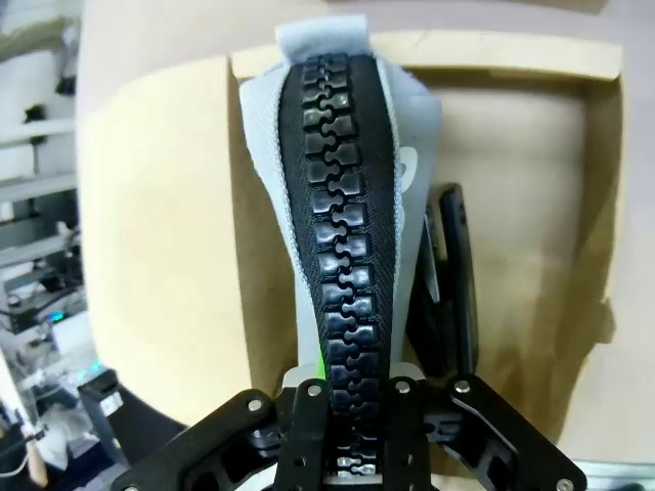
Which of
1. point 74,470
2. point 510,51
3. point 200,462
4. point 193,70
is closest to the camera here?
point 200,462

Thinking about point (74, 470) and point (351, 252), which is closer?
point (351, 252)

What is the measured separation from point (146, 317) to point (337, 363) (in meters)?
0.201

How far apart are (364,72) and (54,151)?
2512 millimetres

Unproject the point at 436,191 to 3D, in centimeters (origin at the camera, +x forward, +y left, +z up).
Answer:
(22.3, -6.8, 3.8)

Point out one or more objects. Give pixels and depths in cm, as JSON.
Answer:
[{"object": "box floor", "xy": [531, 204], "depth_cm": 20.2}, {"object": "grey pouch", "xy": [337, 204], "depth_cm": 8.9}, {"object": "black stapler", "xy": [450, 286], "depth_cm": 21.3}]

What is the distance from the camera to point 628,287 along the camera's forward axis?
0.185 meters

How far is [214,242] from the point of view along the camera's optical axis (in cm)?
19.7

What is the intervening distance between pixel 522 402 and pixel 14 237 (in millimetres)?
2112

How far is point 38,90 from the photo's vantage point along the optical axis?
1.773 meters

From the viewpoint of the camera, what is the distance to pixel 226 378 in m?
0.223

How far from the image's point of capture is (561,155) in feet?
0.610

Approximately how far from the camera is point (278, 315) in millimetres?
238

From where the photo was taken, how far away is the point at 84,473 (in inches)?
69.08

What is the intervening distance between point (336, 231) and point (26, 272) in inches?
99.44

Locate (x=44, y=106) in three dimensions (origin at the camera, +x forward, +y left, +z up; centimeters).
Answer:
(179.2, 183.7, 95.2)

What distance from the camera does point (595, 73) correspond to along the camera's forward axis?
0.337 feet

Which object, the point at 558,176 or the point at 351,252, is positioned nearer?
the point at 351,252
